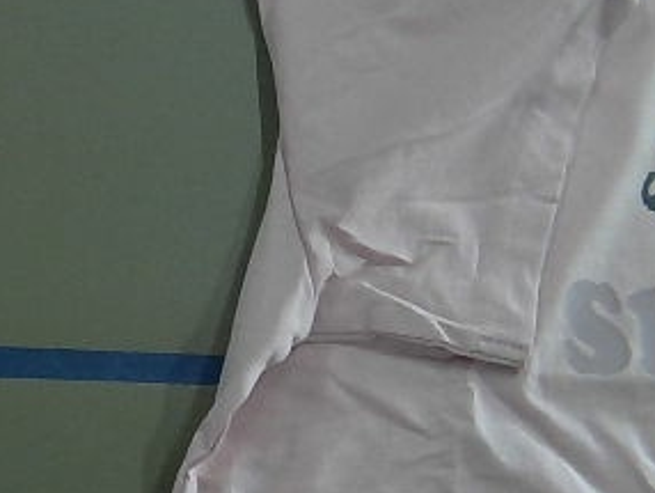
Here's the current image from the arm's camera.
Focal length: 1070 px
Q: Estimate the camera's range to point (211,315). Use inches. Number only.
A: 13.9
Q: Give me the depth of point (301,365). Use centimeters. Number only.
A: 35.6
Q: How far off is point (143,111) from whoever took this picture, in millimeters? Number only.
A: 368
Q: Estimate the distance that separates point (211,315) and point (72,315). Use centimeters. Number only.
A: 4.7
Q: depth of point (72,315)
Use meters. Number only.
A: 0.336
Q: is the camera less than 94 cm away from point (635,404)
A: yep
